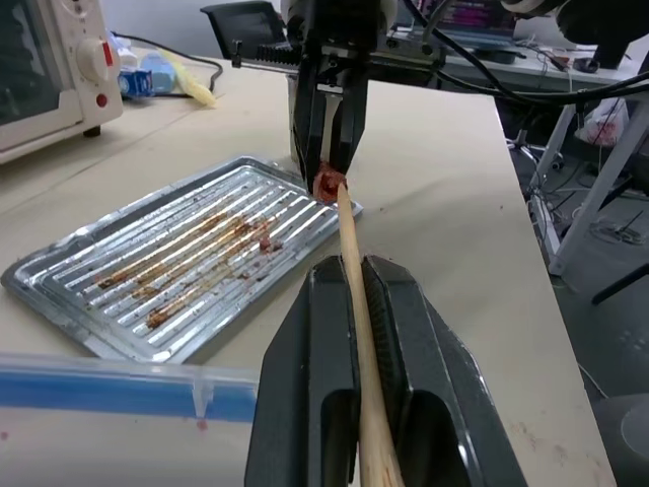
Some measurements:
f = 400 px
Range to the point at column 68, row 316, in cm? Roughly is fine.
Close to 23 cm.
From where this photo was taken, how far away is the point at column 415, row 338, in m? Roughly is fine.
Depth: 0.07 m.
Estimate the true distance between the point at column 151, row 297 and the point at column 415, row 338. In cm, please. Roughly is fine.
Around 22 cm.
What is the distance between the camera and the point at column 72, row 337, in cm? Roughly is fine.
22 cm.
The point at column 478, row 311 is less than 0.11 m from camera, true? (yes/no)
No.
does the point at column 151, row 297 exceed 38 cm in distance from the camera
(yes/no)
No.
